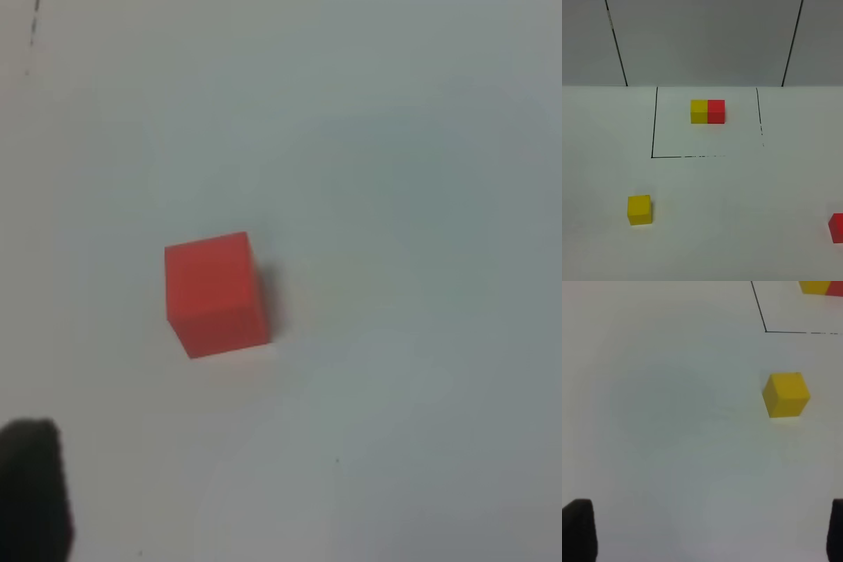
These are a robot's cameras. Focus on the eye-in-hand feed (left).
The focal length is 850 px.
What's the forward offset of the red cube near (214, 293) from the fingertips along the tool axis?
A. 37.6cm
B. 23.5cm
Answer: B
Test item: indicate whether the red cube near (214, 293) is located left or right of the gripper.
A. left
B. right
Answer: A
